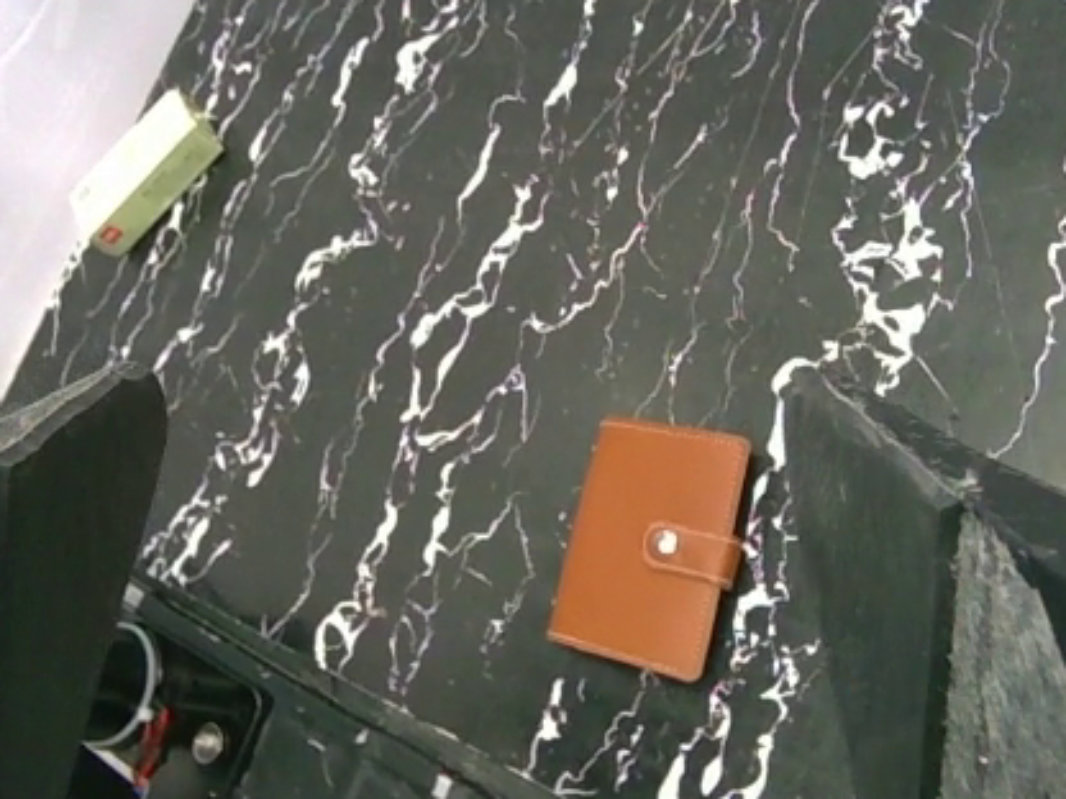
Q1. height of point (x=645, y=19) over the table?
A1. 0 mm

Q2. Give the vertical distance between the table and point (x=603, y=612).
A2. 18 mm

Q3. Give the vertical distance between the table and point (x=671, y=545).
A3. 20 mm

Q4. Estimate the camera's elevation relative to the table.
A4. 470 mm

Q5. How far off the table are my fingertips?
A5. 352 mm

